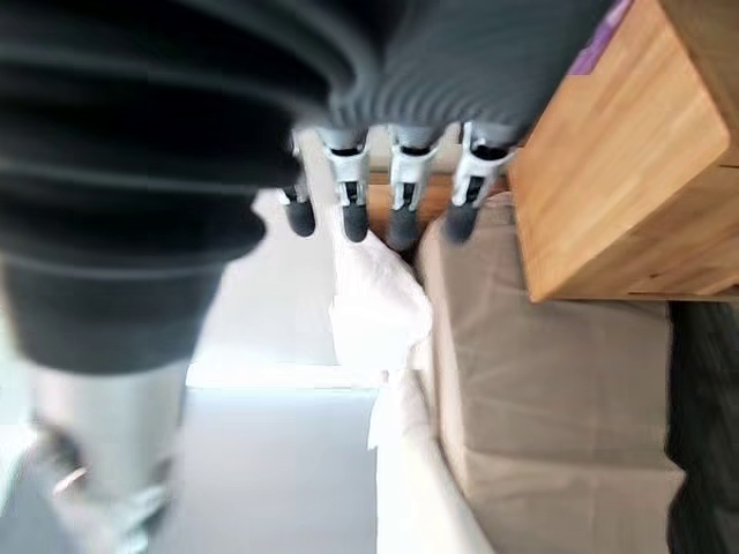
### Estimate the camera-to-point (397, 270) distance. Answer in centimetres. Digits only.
87.9

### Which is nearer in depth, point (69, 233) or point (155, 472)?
point (69, 233)

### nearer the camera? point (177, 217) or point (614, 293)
point (177, 217)

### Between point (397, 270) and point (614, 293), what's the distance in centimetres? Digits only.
42.7

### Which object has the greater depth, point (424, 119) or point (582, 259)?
point (582, 259)

